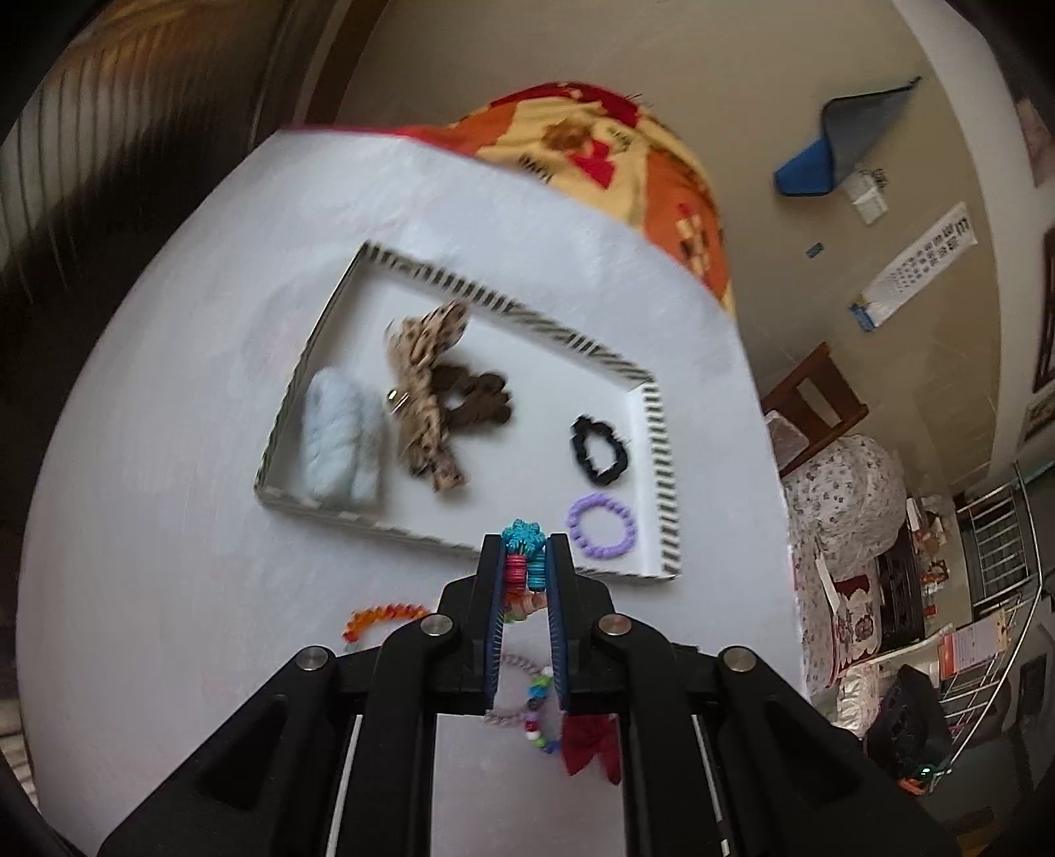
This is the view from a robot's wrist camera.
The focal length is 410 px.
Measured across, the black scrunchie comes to six centimetres.
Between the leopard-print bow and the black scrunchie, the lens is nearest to the leopard-print bow.
